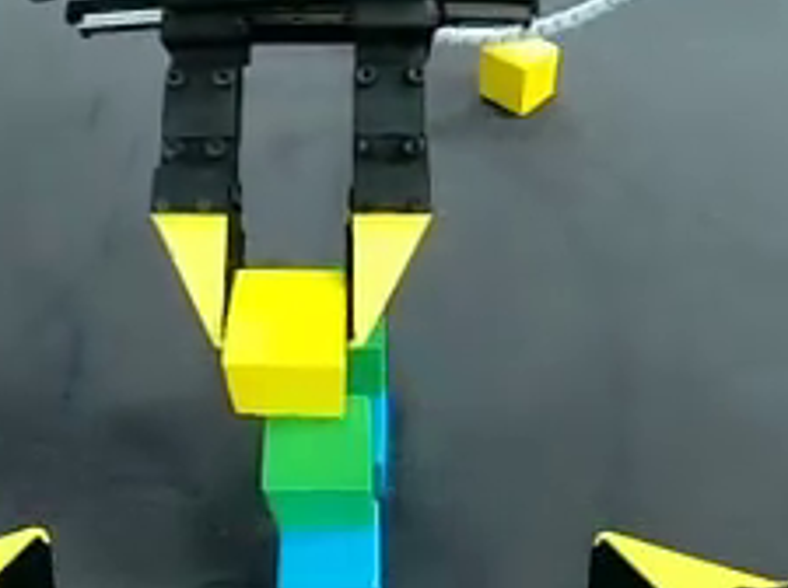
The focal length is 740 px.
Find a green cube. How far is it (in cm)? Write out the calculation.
Pixel: (320, 460)
Endpoints: (262, 467), (371, 461)
Size in pixels = √((371 - 262)² + (467 - 461)²) = 109 px
Physical size ≈ 3.0 cm
Depth = focal length × physical size / size in pixels = 740 × 3.0 / 109 = 20.4 cm
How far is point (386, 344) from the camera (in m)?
0.291
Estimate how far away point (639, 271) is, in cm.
30.3
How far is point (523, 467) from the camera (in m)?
0.252
